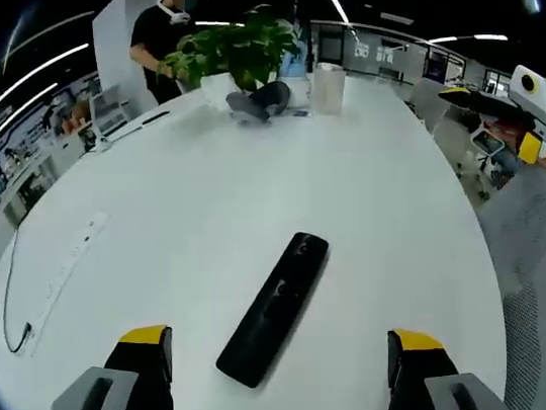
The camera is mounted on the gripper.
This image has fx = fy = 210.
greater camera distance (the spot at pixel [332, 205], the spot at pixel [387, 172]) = the spot at pixel [387, 172]
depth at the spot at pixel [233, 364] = 4.8 inches
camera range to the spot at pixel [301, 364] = 5.1 inches
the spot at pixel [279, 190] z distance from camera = 11.3 inches
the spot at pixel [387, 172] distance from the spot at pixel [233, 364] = 13.3 inches
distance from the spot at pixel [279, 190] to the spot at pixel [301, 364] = 8.4 inches
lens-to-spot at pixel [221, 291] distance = 7.2 inches
